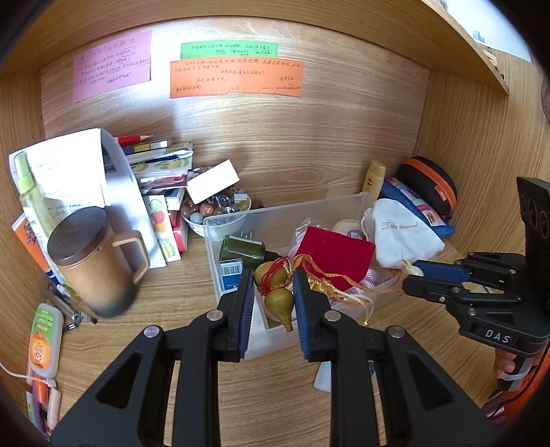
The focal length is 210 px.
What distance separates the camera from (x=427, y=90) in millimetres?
322

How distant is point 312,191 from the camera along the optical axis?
41.7 cm

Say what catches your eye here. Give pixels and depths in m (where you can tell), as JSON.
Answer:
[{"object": "small olive gourd charm", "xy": [277, 296], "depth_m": 0.107}, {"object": "gold cord", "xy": [339, 292]}, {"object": "brown lidded mug", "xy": [91, 261]}, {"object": "clear plastic bin", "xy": [241, 220]}, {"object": "red pouch", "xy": [339, 253], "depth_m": 0.208}, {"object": "white box", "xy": [212, 181], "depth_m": 0.271}]

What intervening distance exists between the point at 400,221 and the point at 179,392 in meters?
0.256

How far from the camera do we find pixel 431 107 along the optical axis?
32.7cm

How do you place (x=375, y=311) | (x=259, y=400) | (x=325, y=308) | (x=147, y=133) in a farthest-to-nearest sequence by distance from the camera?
(x=147, y=133) → (x=375, y=311) → (x=259, y=400) → (x=325, y=308)

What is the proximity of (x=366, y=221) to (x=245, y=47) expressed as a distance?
29.4 cm

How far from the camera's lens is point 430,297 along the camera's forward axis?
0.400 ft

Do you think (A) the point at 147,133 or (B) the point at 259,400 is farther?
(A) the point at 147,133

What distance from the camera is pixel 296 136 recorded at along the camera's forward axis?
1.123ft

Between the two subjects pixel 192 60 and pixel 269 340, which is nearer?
pixel 269 340

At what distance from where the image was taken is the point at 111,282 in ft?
0.568

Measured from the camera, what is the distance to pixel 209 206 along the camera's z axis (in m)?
0.278

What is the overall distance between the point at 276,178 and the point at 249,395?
0.336 m

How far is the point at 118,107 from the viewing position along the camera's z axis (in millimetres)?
218

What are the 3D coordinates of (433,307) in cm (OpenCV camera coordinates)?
(23.5, 12.6, 23.0)

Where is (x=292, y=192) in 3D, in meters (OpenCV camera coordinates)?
(0.033, -0.057, 0.404)

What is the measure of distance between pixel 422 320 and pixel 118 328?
1.292 feet
